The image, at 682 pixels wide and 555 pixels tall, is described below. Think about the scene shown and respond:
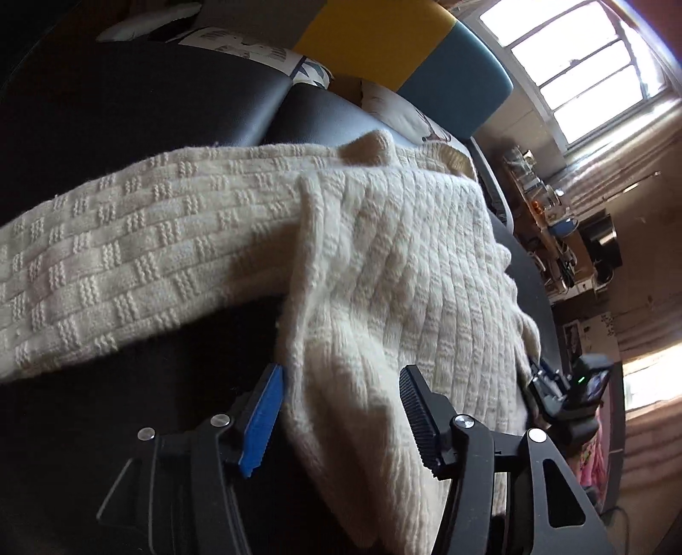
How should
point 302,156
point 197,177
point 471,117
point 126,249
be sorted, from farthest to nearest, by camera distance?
point 471,117
point 302,156
point 197,177
point 126,249

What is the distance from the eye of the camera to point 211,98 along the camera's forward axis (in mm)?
191

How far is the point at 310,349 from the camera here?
128mm

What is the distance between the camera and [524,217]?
1030 millimetres

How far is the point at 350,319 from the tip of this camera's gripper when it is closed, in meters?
0.032

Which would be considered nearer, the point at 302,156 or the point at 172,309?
the point at 172,309

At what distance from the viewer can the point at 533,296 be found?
0.556 metres

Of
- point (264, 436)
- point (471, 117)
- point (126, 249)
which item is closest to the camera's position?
point (264, 436)

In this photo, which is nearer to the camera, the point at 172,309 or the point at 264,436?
the point at 264,436

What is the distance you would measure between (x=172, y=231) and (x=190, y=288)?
0.120ft

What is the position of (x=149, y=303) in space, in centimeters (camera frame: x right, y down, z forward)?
(-9.8, 0.1, 11.0)

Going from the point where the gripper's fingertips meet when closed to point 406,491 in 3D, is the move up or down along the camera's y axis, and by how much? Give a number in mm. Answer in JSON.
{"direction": "down", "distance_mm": 61}

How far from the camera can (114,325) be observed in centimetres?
9.6

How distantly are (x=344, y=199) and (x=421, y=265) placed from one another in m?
0.077

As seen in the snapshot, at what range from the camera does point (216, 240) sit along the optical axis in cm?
13.9

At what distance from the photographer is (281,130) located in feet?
0.765

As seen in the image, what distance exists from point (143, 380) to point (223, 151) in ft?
0.534

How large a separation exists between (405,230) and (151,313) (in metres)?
0.173

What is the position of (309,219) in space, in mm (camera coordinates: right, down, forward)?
(-16, -42, 131)

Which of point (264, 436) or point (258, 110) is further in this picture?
point (258, 110)

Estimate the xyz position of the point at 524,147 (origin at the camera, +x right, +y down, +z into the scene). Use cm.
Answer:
(110.1, -91.2, 108.7)

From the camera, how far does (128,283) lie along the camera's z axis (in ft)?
0.341

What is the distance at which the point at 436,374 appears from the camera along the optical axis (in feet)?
0.602

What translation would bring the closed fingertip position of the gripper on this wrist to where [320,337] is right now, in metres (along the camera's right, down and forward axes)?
(-0.009, -0.016, 0.001)

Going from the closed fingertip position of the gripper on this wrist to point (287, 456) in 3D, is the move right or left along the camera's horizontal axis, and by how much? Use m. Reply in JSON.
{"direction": "left", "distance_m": 0.031}

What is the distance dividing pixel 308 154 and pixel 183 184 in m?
0.111

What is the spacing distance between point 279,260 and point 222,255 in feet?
0.119
